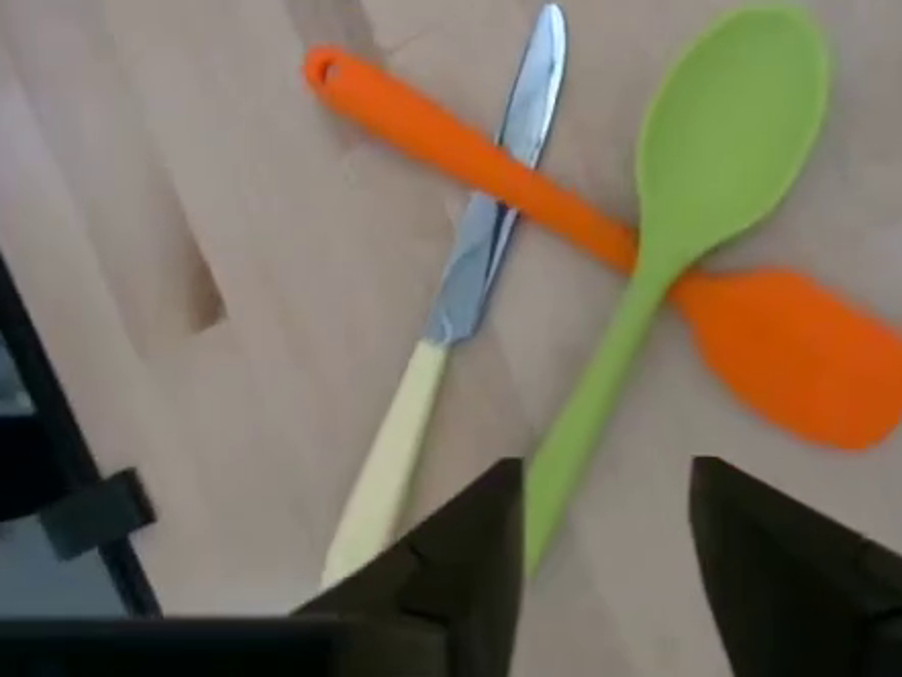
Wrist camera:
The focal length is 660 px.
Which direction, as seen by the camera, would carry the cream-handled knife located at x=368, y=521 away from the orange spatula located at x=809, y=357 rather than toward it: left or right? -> left
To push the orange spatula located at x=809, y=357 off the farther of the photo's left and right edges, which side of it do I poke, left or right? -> right
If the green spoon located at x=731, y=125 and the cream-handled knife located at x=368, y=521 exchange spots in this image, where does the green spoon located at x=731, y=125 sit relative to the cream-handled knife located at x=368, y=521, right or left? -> left
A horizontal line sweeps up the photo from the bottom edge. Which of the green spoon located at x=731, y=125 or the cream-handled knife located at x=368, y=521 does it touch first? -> the cream-handled knife
